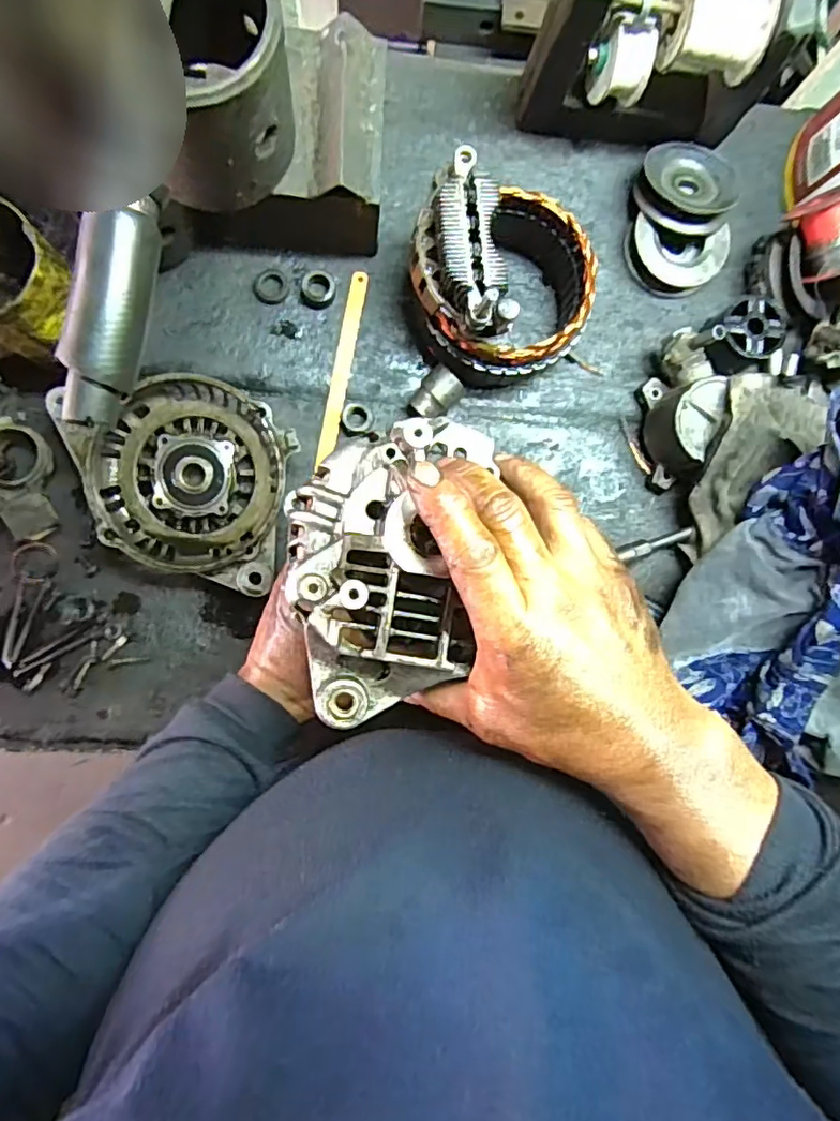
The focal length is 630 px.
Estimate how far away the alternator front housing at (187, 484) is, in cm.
46.5
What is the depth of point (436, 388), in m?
0.476
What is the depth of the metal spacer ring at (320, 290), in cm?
48.5
